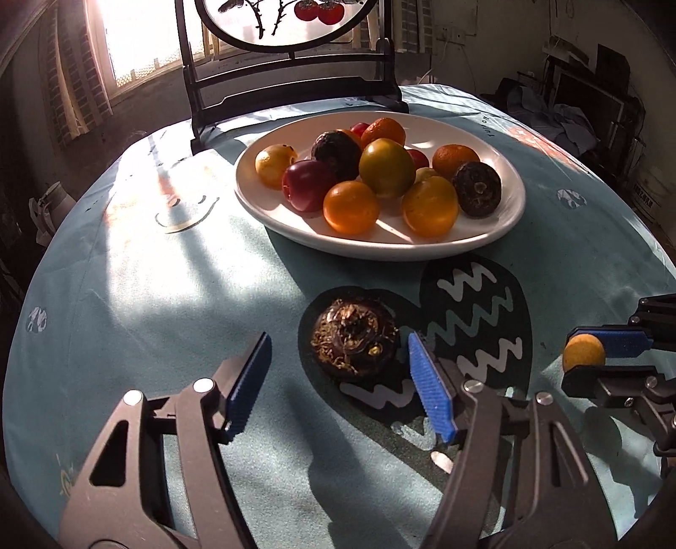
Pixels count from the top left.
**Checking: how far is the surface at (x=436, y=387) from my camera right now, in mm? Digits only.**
77

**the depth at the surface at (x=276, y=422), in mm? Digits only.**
106

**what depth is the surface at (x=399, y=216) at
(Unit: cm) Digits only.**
18.6

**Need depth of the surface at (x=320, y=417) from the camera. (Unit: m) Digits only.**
0.109

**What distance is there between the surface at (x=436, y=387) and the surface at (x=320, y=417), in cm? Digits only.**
6.0

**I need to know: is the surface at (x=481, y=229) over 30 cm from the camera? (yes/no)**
No.

